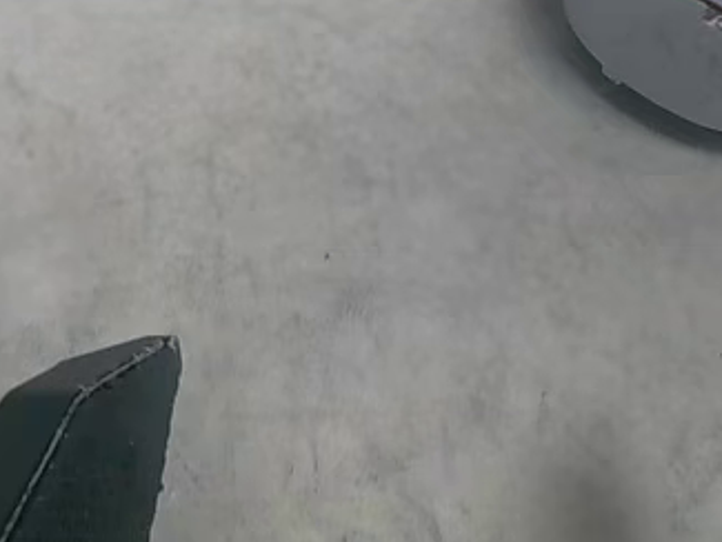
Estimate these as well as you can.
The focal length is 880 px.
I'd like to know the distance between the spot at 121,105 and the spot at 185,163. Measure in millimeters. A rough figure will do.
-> 19 millimeters.
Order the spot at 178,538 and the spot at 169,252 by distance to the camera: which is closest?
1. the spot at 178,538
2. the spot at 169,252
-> 1
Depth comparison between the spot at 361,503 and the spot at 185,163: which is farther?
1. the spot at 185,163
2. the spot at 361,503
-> 1
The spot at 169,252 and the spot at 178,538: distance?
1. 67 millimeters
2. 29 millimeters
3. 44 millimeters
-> 3
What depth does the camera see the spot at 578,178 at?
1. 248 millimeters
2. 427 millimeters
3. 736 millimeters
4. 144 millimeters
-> 4
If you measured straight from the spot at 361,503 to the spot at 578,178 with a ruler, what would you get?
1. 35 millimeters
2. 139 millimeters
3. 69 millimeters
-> 3
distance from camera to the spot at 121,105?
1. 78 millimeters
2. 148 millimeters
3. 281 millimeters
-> 2
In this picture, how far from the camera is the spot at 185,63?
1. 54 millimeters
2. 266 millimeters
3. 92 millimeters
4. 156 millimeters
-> 4
